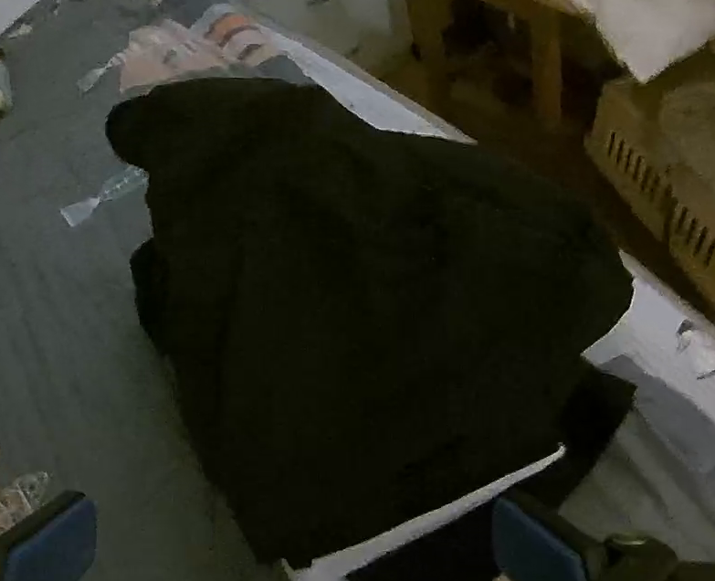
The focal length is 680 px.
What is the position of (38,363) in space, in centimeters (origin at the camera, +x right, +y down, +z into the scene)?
(-33.4, 7.3, 66.0)

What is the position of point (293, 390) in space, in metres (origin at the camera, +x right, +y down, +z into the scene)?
(-0.041, 0.064, 0.432)

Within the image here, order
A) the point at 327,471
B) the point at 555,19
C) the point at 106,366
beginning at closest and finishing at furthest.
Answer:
the point at 327,471
the point at 106,366
the point at 555,19

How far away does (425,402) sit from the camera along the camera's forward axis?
0.41 m

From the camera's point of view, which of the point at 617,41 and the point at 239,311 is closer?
the point at 239,311

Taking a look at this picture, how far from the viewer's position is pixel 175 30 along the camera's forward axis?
1.04 metres

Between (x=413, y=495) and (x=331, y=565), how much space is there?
72 millimetres

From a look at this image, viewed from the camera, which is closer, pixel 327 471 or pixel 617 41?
pixel 327 471

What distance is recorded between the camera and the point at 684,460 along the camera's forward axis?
47.9cm

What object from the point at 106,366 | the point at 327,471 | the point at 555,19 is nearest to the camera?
the point at 327,471

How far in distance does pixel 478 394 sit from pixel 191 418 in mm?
193

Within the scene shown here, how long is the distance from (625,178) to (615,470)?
23.73 inches

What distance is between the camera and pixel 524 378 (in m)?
0.40

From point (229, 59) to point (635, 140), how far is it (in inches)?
23.31

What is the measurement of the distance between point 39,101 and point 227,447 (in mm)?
819

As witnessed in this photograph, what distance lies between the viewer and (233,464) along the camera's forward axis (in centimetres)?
42.5

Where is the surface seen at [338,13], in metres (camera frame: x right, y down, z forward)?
(-0.031, -0.555, 1.289)

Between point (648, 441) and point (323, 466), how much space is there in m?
0.26

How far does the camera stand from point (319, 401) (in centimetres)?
42.8

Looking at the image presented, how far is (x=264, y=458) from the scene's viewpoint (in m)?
0.42

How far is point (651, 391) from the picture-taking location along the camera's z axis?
1.692ft

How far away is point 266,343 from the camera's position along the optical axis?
0.44 m
